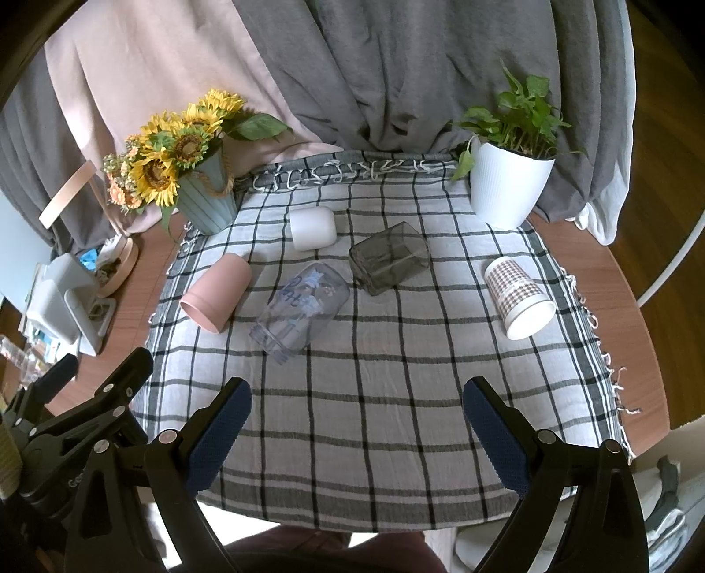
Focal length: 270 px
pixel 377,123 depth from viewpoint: 44.4 cm
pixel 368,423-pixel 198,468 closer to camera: Pixel 198,468
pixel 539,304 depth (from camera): 25.5 cm
